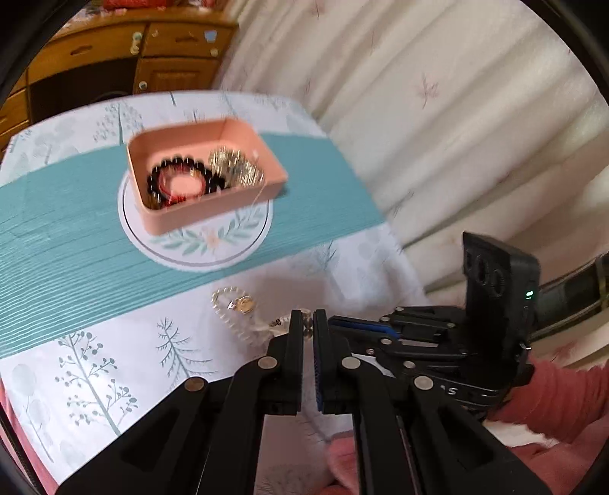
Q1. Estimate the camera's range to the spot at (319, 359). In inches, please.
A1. 3.3 inches

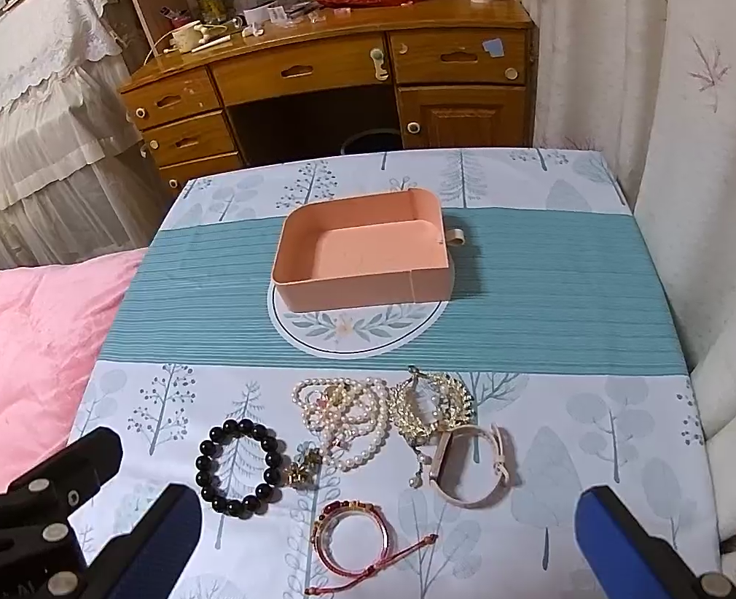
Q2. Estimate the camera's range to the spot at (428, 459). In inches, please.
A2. 13.4 inches

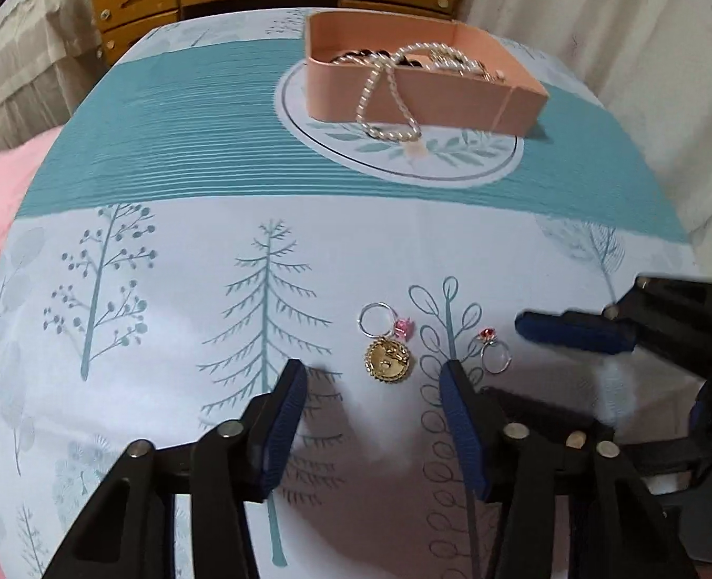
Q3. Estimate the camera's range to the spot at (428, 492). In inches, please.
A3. 4.5 inches

